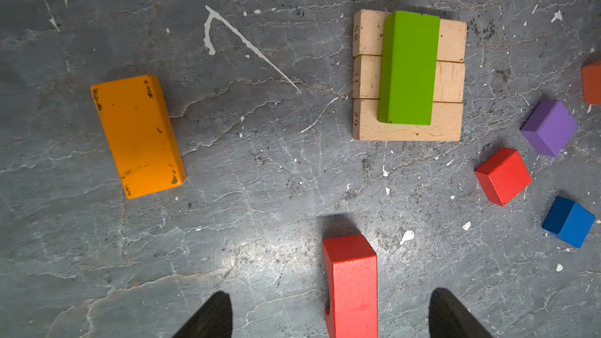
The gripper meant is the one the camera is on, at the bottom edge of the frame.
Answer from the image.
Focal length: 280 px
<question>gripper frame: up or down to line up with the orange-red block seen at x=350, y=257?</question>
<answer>Down.</answer>
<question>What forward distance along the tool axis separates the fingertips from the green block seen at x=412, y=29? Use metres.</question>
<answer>0.112 m.</answer>
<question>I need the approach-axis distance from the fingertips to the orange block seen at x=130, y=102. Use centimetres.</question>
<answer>8.3 cm.</answer>
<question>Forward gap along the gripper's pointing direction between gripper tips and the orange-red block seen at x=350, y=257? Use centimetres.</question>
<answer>6.8 cm.</answer>
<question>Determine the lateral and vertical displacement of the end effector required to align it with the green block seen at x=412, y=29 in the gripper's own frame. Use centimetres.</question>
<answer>4.8 cm to the right; 7.1 cm up.</answer>
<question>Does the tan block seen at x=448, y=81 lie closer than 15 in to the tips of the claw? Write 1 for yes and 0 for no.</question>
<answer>1</answer>
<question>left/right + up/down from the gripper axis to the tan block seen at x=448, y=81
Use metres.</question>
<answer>0.081 m to the right; 0.040 m up.</answer>
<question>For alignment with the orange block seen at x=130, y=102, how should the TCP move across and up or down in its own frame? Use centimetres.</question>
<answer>10.4 cm to the left; 4.1 cm up.</answer>
